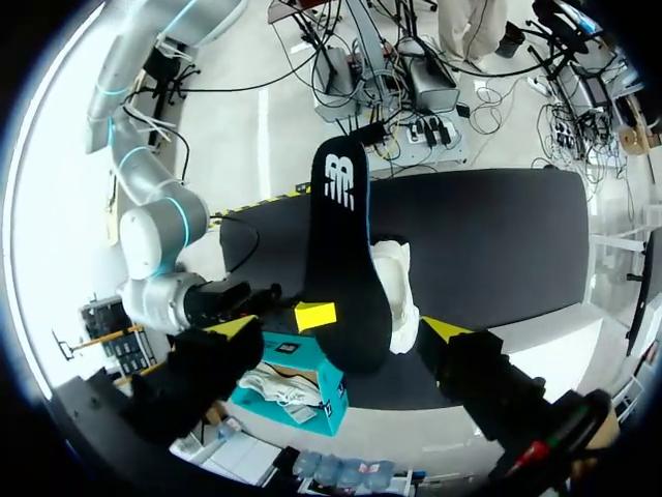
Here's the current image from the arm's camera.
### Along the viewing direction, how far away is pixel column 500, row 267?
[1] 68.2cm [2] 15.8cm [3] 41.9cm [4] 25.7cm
3

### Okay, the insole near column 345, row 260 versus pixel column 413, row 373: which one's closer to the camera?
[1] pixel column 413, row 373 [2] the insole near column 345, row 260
2

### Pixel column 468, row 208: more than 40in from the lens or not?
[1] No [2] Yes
1

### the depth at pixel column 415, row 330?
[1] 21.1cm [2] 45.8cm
2

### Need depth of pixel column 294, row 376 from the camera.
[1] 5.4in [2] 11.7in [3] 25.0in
3

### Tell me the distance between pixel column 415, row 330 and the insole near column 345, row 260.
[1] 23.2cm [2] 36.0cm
2

